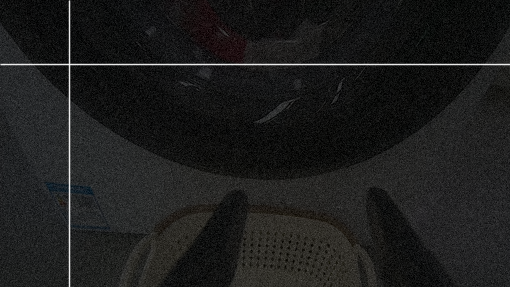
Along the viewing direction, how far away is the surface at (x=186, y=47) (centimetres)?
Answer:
41.2 centimeters.
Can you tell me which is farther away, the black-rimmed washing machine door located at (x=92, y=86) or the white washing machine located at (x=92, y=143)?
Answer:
The white washing machine.
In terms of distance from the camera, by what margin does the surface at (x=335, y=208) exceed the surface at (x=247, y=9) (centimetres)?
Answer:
7.3 centimeters.
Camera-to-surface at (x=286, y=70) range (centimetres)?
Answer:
42.0 centimeters.
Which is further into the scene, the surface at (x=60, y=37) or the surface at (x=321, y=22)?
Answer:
The surface at (x=321, y=22).
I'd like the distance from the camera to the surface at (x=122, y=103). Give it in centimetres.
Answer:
36.4 centimeters.
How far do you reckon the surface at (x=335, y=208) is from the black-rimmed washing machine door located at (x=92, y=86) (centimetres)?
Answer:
36.5 centimeters.
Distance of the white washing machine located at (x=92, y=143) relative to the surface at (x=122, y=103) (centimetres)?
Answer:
11.2 centimeters.
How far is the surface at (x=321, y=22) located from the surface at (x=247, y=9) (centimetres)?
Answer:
9.6 centimeters.
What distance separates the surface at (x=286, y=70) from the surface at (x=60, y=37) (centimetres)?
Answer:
24.3 centimeters.
